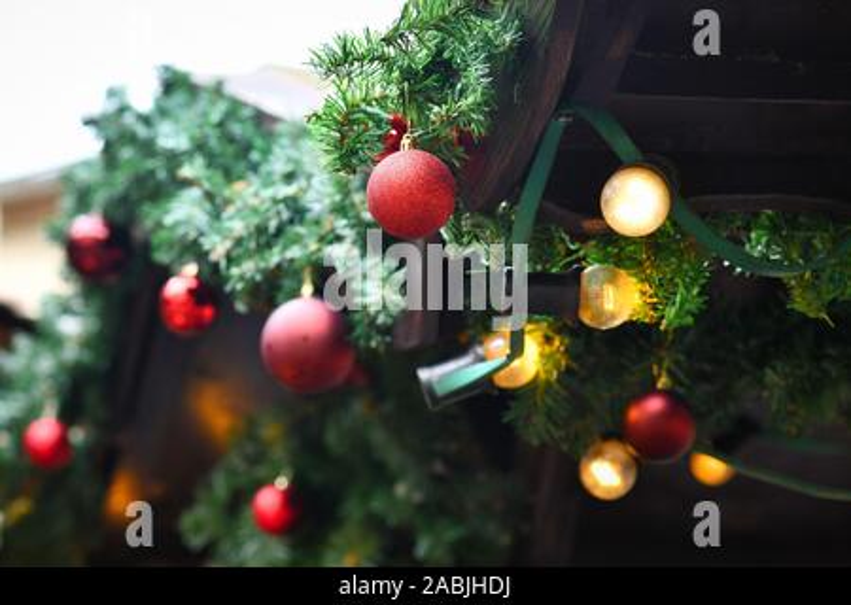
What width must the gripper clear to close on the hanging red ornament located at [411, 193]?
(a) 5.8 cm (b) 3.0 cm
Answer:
a
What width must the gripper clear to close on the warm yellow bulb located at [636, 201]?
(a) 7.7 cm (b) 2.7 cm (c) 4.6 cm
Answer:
c
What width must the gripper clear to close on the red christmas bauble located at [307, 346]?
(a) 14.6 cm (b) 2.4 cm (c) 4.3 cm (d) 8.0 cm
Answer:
d
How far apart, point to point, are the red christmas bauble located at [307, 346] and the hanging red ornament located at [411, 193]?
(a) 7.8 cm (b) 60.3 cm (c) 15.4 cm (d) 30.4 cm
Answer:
d
